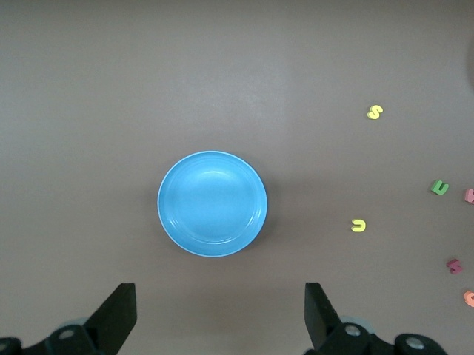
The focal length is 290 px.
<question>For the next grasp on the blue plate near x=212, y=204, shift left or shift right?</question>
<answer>Left.</answer>
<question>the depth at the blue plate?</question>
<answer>About 53.9 centimetres.</answer>
